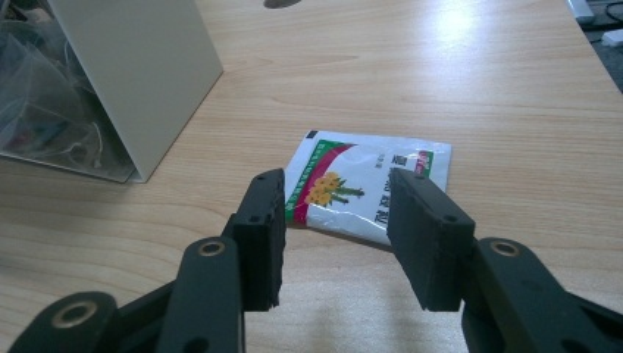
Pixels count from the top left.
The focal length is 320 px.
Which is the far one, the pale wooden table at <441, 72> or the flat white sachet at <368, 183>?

The pale wooden table is the farther one.

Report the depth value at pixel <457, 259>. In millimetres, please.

That's 72mm.

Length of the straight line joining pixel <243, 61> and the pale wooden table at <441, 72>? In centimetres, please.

It comes to 16.4cm.

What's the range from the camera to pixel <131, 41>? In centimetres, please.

Close to 18.5cm.

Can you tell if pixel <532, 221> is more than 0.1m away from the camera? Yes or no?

Yes.

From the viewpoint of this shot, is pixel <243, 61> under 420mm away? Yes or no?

Yes.

